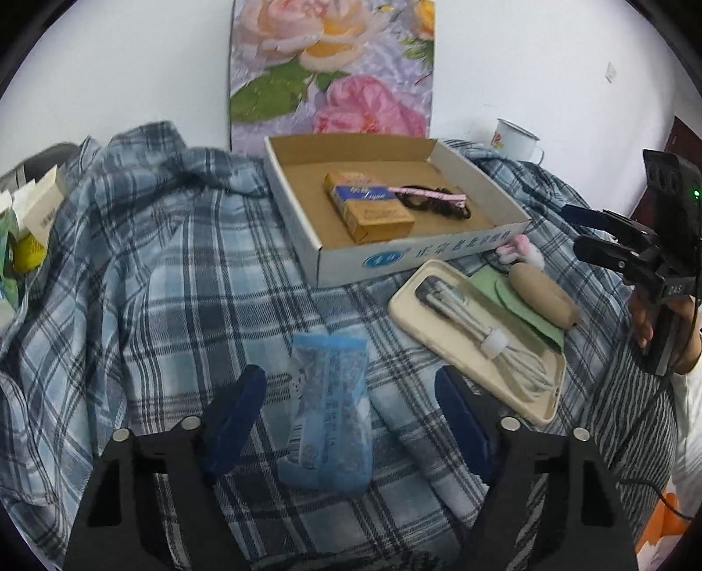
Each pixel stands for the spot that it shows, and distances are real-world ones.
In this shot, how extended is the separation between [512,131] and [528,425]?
1.773ft

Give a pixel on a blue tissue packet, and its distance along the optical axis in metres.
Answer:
(327, 409), 0.105 metres

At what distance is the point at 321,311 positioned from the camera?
0.570 ft

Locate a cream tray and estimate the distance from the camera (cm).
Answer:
(544, 395), 14.8 cm

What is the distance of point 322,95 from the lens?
11.09 inches

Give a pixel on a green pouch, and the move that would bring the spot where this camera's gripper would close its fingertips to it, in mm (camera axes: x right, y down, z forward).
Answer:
(527,316), offset (128, -20, 35)

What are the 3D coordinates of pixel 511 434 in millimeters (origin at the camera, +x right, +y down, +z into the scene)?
(47, 41, 61)

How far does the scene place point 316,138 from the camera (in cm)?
26.1

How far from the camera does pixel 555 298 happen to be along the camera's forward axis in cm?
16.3

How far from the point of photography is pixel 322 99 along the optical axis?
285 millimetres

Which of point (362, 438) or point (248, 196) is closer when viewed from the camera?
point (362, 438)

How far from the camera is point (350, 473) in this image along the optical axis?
9.2 centimetres

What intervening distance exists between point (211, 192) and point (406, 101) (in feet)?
0.99

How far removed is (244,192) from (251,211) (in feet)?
0.09

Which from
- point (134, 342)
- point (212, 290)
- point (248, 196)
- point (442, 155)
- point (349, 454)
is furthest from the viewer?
point (442, 155)

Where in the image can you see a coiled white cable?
[496,343]

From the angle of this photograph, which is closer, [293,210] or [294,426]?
[294,426]

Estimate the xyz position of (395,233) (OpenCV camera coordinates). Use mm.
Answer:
(37, -53, 219)

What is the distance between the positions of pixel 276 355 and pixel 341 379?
0.05m

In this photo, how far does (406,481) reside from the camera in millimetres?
114

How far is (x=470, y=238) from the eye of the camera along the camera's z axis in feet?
0.67
